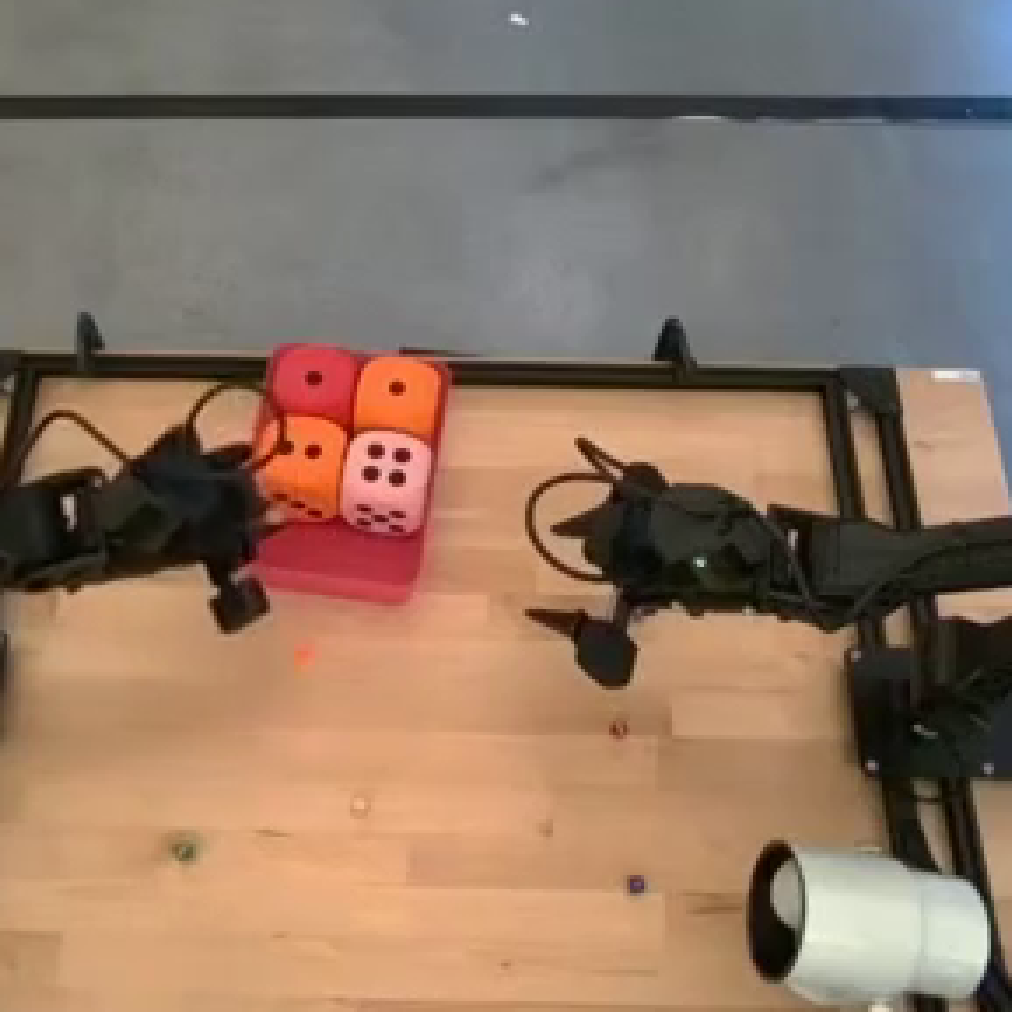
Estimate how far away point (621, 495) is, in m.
0.952
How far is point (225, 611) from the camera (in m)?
0.951
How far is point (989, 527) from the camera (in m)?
0.748
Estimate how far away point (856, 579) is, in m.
0.788
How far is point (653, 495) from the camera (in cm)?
93.2
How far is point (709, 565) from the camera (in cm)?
80.3
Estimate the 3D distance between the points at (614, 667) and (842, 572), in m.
0.188
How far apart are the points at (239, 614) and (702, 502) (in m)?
0.388
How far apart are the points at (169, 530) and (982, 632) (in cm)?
64.5
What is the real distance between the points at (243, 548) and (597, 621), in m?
0.305
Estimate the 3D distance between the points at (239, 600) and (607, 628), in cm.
30.4
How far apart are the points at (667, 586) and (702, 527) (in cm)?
9.2
